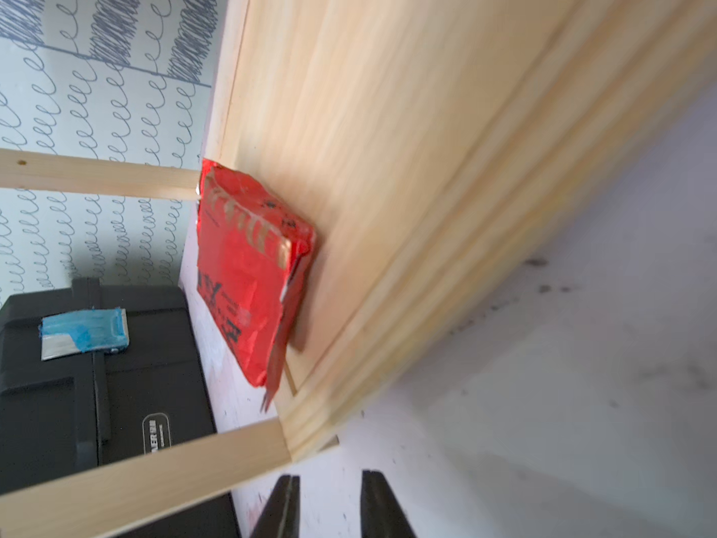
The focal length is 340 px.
| measured fingertip distance to the single red pouch at <250, 273> | 6.5 centimeters |
